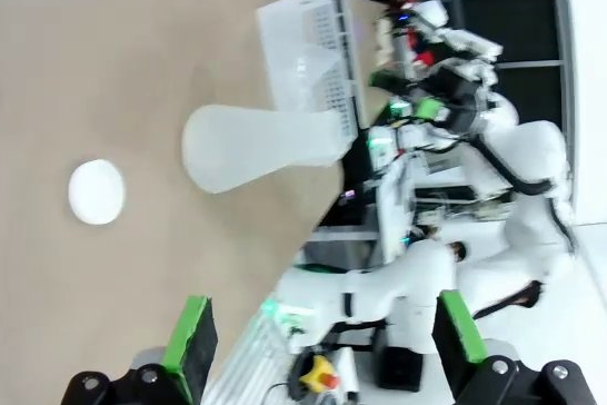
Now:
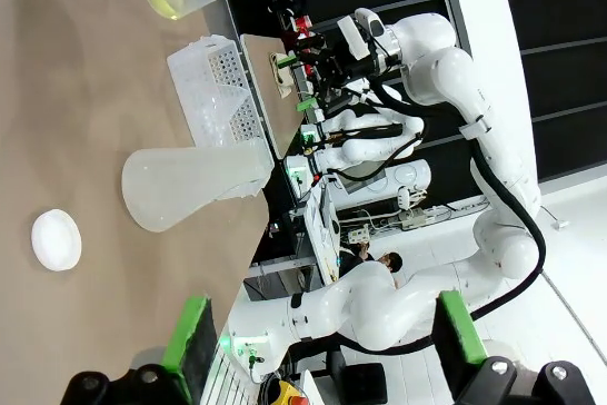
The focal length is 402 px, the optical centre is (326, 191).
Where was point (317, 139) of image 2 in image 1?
[406, 113]
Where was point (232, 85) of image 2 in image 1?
[322, 47]
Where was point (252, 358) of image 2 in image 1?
[293, 329]
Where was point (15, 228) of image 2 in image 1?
[51, 176]
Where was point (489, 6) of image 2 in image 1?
[599, 8]
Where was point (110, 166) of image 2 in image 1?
[173, 118]
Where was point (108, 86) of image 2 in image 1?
[184, 32]
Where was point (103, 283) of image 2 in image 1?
[144, 241]
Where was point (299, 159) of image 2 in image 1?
[385, 131]
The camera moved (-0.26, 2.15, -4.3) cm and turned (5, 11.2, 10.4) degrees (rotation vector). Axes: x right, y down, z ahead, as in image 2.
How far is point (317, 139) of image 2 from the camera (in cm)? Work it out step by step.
In image 1: (406, 113)
Lens distortion: small
Without the rotation = (406, 113) rotated by (-5, -11.2, -10.4) degrees = (314, 144)
Disparity in y = 144 - 139 = 5 px, too small to triangulate
Depth by eye: about 270.1 cm
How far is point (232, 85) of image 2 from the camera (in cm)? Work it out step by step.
In image 1: (322, 47)
Lens distortion: too large to triangulate
Depth by eye: about 82.0 cm
